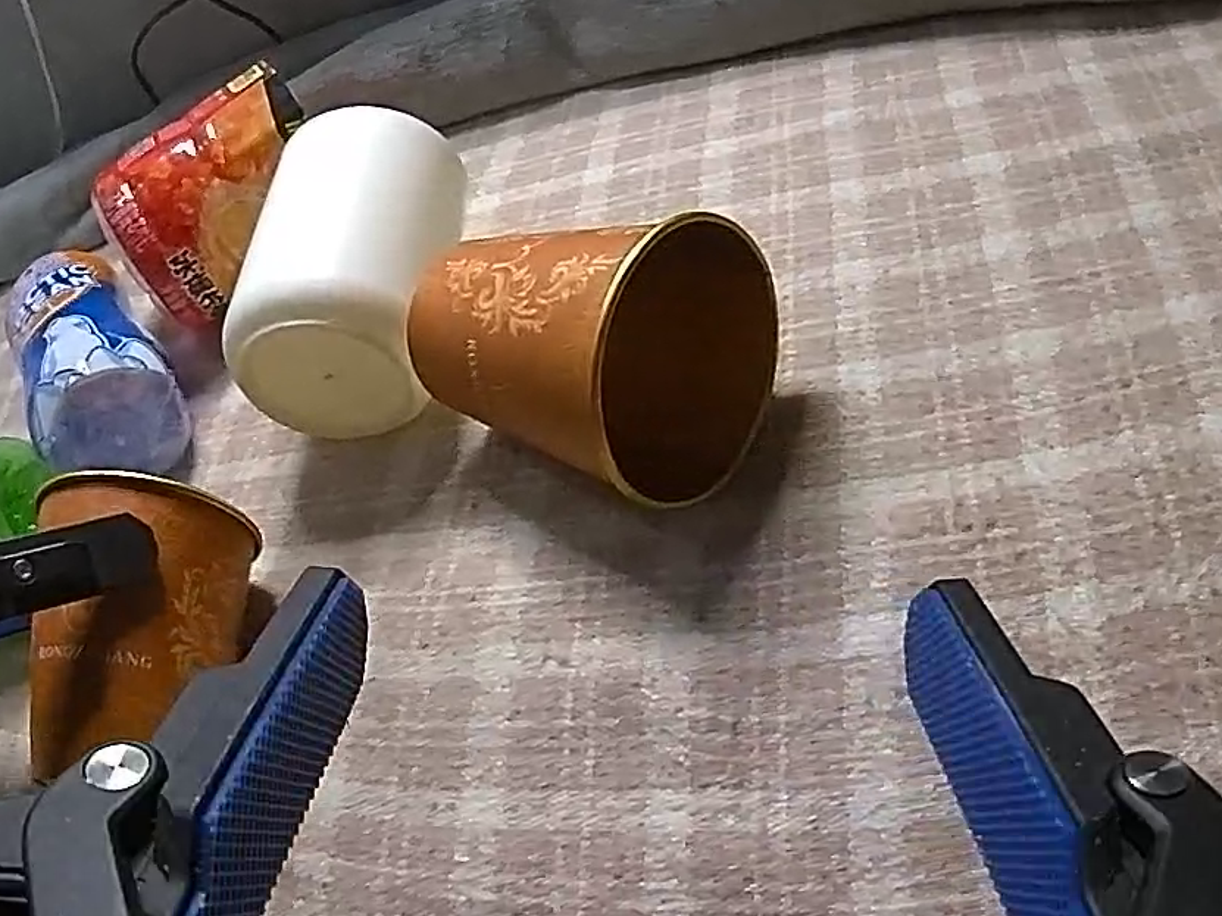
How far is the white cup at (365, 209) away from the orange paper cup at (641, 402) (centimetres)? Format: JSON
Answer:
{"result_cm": 10.4}
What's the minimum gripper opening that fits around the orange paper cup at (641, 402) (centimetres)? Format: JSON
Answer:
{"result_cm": 6.2}
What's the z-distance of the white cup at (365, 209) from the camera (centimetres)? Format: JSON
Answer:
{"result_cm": 26.9}
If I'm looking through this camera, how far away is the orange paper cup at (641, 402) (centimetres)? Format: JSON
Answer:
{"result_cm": 25.3}
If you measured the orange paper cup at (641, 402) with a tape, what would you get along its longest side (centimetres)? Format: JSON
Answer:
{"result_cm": 9.5}
